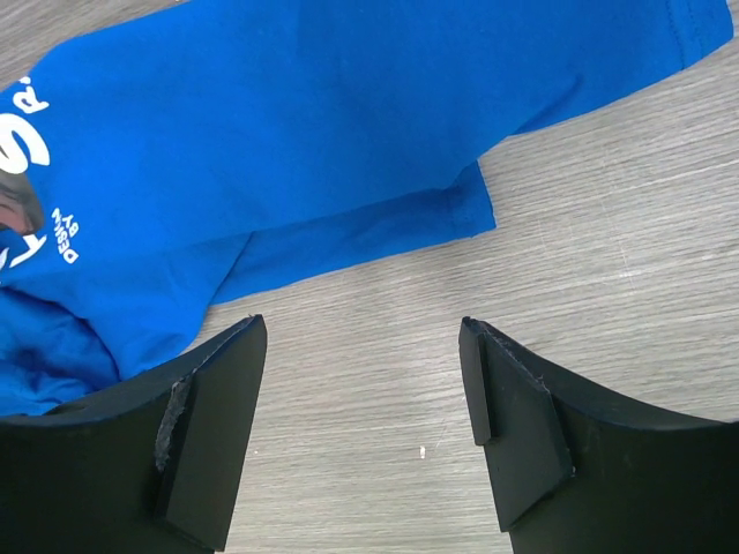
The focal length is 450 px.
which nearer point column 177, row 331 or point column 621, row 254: point column 621, row 254
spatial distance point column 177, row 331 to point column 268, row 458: 10.1 centimetres
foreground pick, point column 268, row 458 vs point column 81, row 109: point column 81, row 109
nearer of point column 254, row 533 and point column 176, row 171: point column 176, row 171
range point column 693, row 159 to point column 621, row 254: 4.9 centimetres
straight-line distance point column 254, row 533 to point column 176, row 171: 25.1 centimetres
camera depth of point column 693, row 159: 19.5 centimetres
